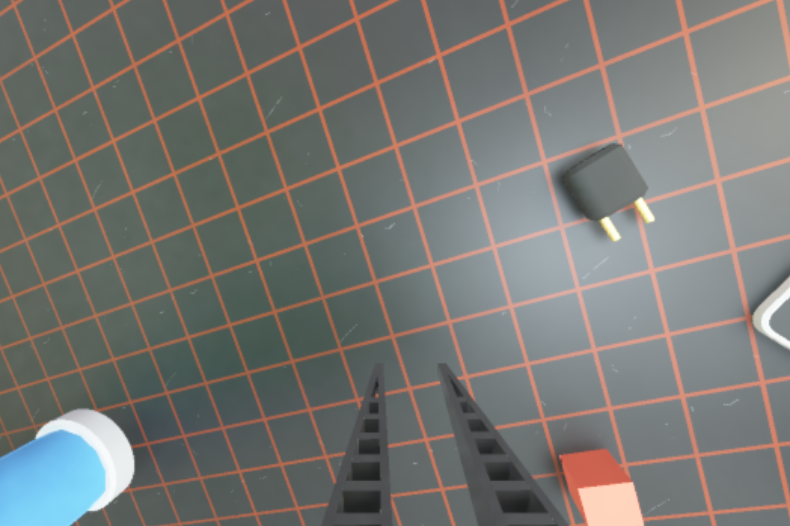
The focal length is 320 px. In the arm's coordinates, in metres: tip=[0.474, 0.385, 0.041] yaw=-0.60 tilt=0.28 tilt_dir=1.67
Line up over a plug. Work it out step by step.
Plug: pixel (608, 186)
Going straight down, the gripper lands at: (417, 318)
Offset right in the image ≈ 0.103 m
Offset up in the image ≈ 0.084 m
Image right, in the arm's axes = (cos(yaw), sin(yaw)) = (cos(-0.60), sin(-0.60)) = (0.825, -0.565)
Image up, in the arm's axes = (-sin(yaw), cos(yaw)) = (0.565, 0.825)
Move = offset right × image right + offset up × image up = 0.103 × (0.825, -0.565) + 0.084 × (0.565, 0.825) = (0.132, 0.011) m
New position = tip + move = (0.474, 0.385) + (0.132, 0.011) = (0.606, 0.396) m
Distance to move = √(0.132² + 0.011²) = 0.132 m
Lined up before moving (within 0.02 m)? 0.132 ≥ 0.02, so no
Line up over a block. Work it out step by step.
Block: pixel (602, 490)
Going straight down, the gripper lands at: (417, 318)
Offset right in the image ≈ 0.109 m
Offset up in the image ≈ -0.092 m
Image right, in the arm's axes = (cos(yaw), sin(yaw)) = (cos(-0.60), sin(-0.60)) = (0.825, -0.565)
Image up, in the arm's axes = (-sin(yaw), cos(yaw)) = (0.565, 0.825)
Move = offset right × image right + offset up × image up = 0.109 × (0.825, -0.565) + (-0.092) × (0.565, 0.825) = (0.038, -0.137) m
New position = tip + move = (0.474, 0.385) + (0.038, -0.137) = (0.512, 0.248) m
Distance to move = √(0.038² + (-0.137)²) = 0.142 m
Lined up before moving (within 0.02 m)? 0.142 ≥ 0.02, so no
